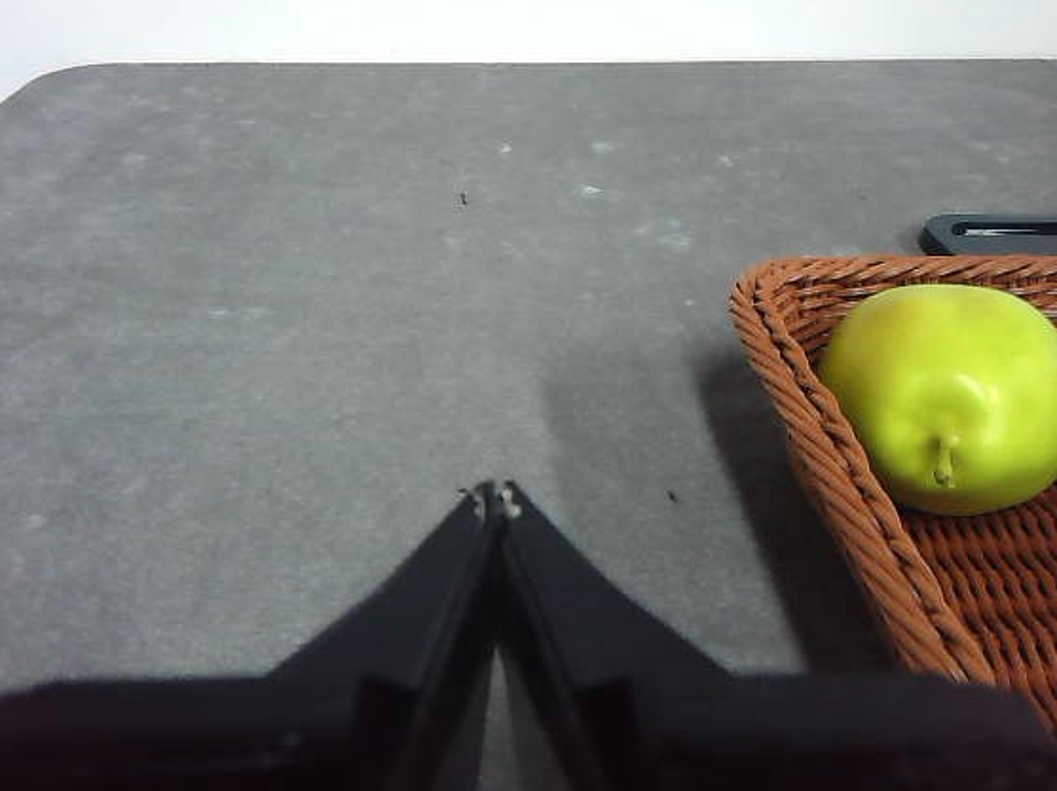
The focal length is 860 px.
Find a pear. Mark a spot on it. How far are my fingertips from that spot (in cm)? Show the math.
Where the fingertips would meet: pixel (495, 511), depth ≈ 13.3 cm
Pear: pixel (951, 391), depth ≈ 23.6 cm
Ahead = object depth − fingertip depth = 23.6 − 13.3 = 10.3 cm
Right of the fingertips ≈ 12.4 cm
Down from the fingertips ≈ -1.2 cm
Total distance = √(ahead² + right² + down²) = √(10.3² + 12.4² + (-1.2)²) = 16.2 cm
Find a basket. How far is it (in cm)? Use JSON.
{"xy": [822, 452], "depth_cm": 22.7}
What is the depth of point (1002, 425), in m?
0.23
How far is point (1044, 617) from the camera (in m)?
0.24
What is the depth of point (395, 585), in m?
0.10
